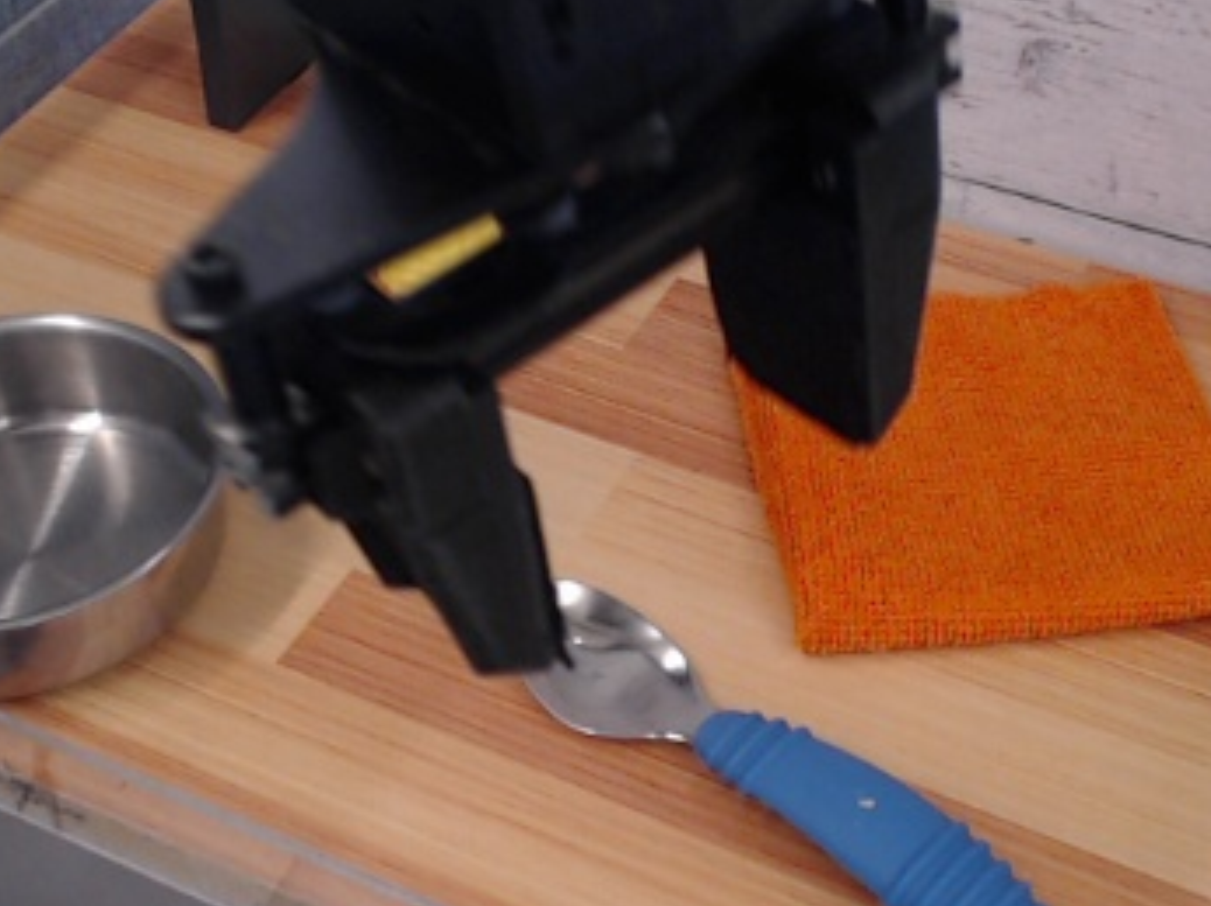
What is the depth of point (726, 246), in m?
0.272
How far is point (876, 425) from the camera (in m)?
0.268
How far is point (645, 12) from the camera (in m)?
0.210
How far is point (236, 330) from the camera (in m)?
0.204
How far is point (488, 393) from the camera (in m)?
0.218
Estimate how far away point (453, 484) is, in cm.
22.1
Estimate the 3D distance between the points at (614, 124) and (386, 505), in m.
0.046
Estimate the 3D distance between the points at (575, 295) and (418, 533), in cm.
3.2
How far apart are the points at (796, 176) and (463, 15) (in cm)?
5.6
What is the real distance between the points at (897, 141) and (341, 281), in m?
0.070
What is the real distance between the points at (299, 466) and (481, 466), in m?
0.019
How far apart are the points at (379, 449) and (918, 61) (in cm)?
7.8
